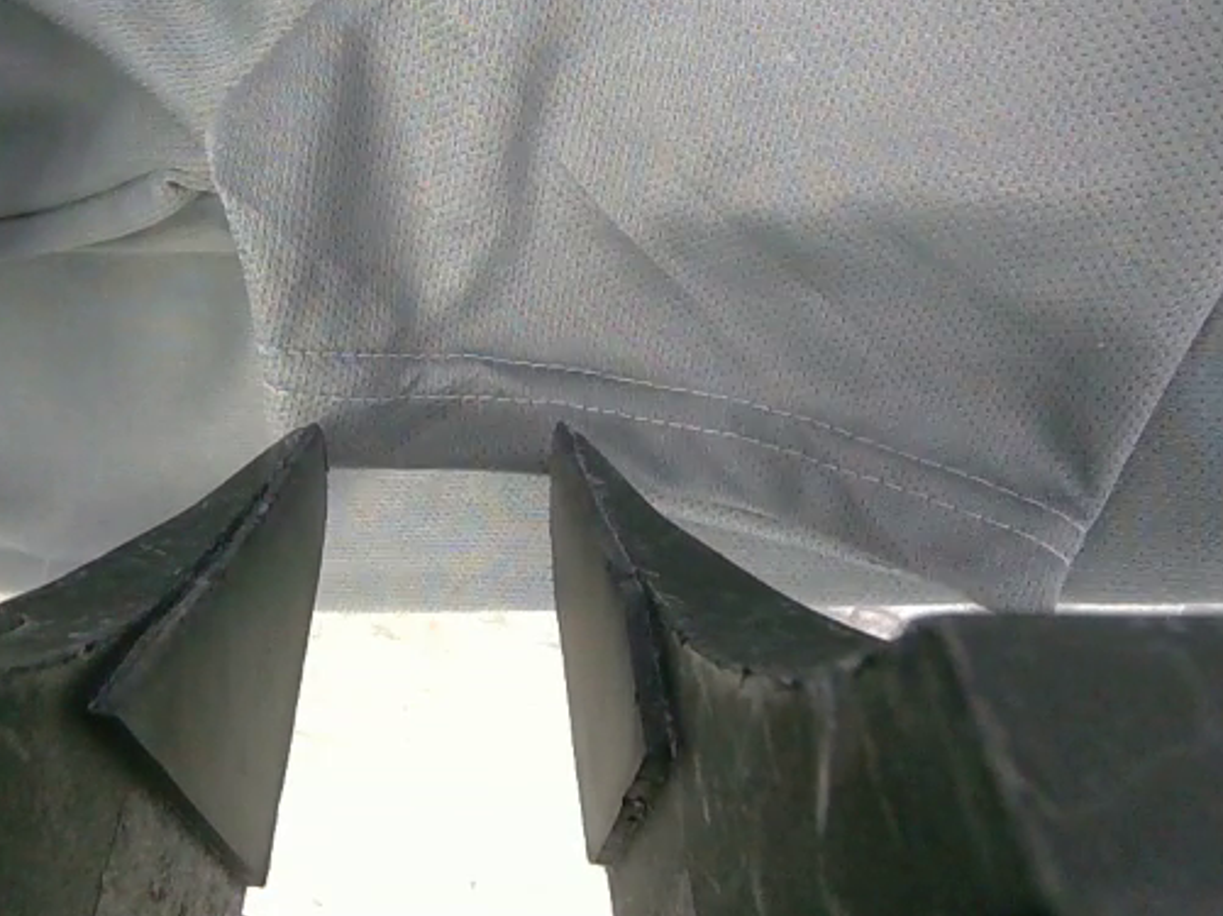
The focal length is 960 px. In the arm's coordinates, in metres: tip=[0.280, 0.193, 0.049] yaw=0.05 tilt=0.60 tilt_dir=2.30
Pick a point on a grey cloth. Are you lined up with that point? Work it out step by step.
Grey cloth: pixel (738, 116)
Where the gripper would land if lowered straight down: (498, 380)
Error right in the picture ≈ 0.035 m
Error up in the picture ≈ 0.048 m
Picture right, in the arm's axes = (cos(yaw), sin(yaw)) = (cos(0.05), sin(0.05)) = (0.999, 0.050)
Picture up, in the arm's axes = (-sin(yaw), cos(yaw)) = (-0.050, 0.999)
Move = error right × picture right + error up × picture up = 0.035 × (0.999, 0.050) + 0.048 × (-0.050, 0.999) = (0.033, 0.050) m
New position = tip + move = (0.280, 0.193) + (0.033, 0.050) = (0.313, 0.243) m
Distance to move = √(0.033² + 0.050²) = 0.060 m
Lined up (within 0.02 m)? 0.060 ≥ 0.02, so no
